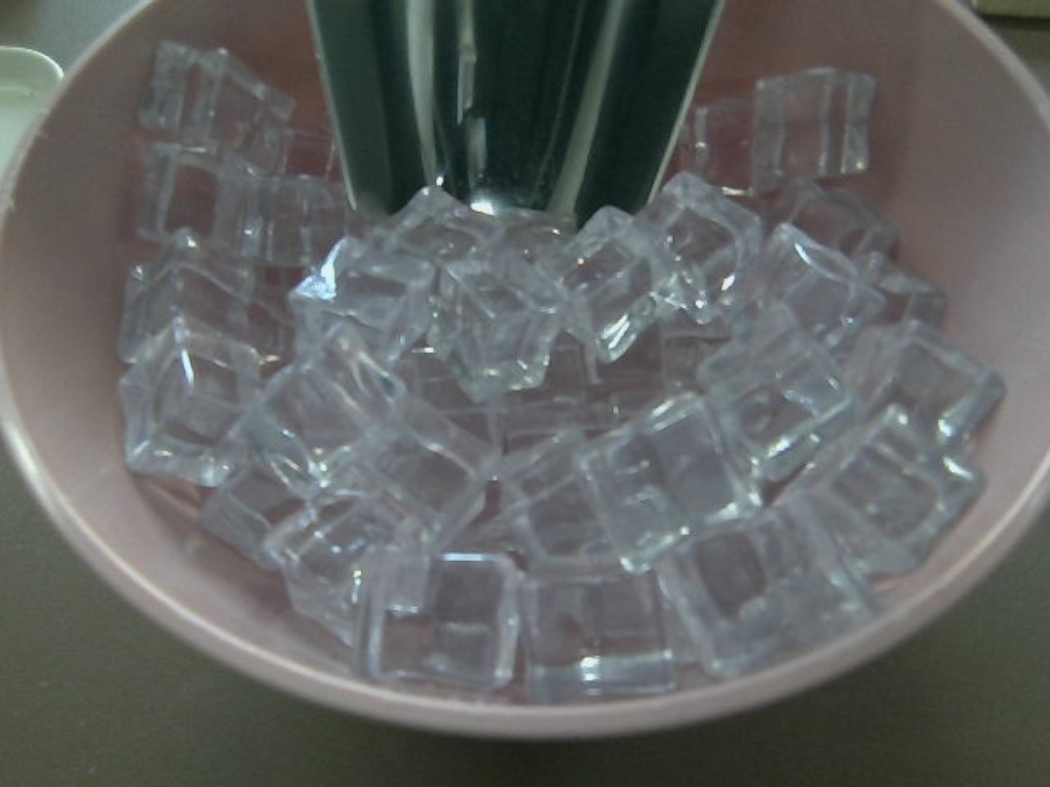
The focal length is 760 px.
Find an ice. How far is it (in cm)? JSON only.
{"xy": [811, 113], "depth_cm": 20.3}
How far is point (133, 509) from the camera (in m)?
0.16
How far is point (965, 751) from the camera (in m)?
0.21
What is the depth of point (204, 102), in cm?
20.8
